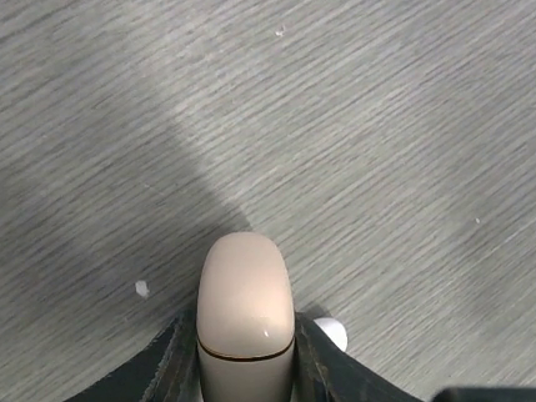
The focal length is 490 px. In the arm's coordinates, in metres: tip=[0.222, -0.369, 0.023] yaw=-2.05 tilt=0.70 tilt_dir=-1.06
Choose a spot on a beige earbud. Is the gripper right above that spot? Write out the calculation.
Beige earbud: at (245, 306)
Going straight down, the gripper lands at: (232, 308)
Offset right in the image ≈ -0.016 m (measured in the arm's xy plane; from this camera angle, the point appears right of the landing spot)
Offset up in the image ≈ 0.021 m
Image right, in the arm's axes = (cos(yaw), sin(yaw)) = (cos(-2.05), sin(-2.05)) = (-0.461, -0.887)
Image up, in the arm's axes = (-sin(yaw), cos(yaw)) = (0.887, -0.461)
Move = offset right · image right + offset up · image up = -0.016 · (-0.461, -0.887) + 0.021 · (0.887, -0.461) = (0.026, 0.005) m
Goal = tip + move = (0.222, -0.369) + (0.026, 0.005) = (0.248, -0.364) m
Distance to move = √(0.026² + 0.005²) = 0.026 m
Lined up (within 0.02 m)? 0.026 ≥ 0.02, so no
